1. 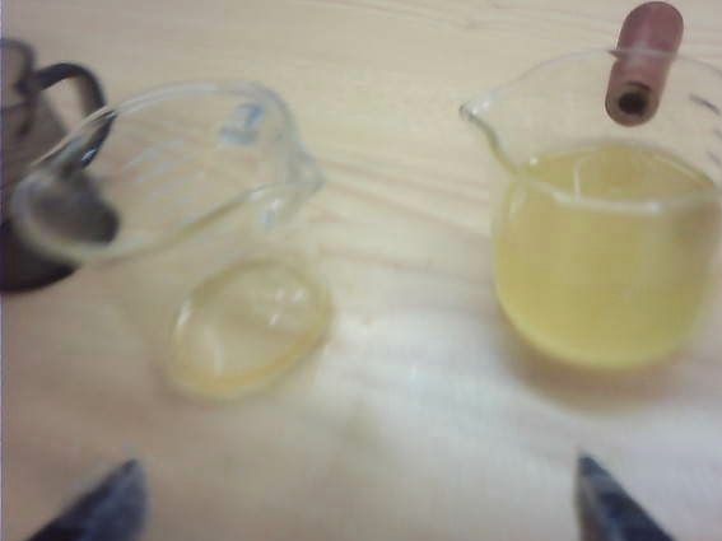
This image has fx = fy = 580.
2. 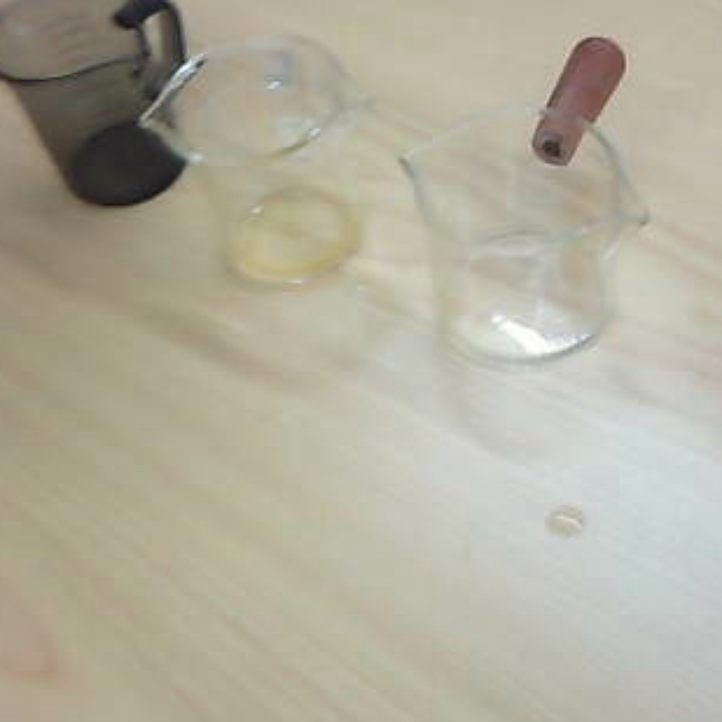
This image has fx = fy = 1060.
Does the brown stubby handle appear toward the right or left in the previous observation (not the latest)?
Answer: right
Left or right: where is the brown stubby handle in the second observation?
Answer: right
